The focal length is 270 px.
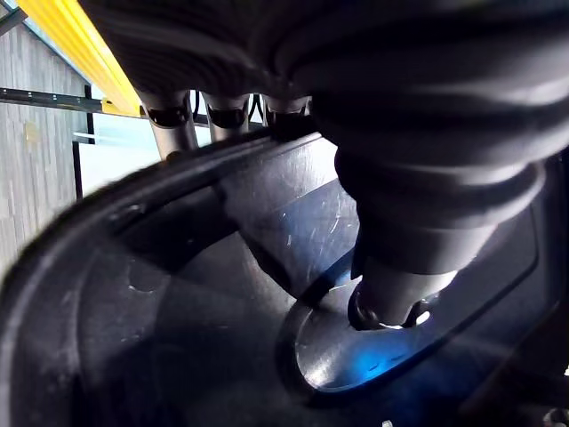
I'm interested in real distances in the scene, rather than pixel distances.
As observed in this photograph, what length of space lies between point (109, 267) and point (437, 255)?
0.101 meters

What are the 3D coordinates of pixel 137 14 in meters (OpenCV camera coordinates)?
(-0.031, -0.041, 0.053)

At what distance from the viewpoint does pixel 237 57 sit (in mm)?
61

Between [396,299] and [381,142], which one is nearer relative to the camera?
[381,142]

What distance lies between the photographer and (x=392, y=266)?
0.078 metres

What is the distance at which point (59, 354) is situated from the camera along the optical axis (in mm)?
78

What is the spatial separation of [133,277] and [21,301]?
3.7 centimetres

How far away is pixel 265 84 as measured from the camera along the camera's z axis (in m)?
0.072

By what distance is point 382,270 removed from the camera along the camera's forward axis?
0.265 feet

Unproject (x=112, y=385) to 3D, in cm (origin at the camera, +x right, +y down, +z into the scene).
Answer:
(-6.4, 6.0, 9.7)

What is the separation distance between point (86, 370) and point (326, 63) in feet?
0.385

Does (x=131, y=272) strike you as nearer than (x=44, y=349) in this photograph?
No

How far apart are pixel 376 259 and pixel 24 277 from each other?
89 mm

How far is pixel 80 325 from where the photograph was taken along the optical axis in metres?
0.087

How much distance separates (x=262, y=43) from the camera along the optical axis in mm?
54

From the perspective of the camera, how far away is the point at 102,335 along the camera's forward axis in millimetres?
94

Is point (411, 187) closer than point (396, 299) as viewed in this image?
Yes

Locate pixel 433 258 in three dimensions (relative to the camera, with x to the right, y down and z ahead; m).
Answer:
(0.038, 0.010, 0.071)

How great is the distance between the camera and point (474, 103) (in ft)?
0.134

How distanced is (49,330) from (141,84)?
0.074 metres
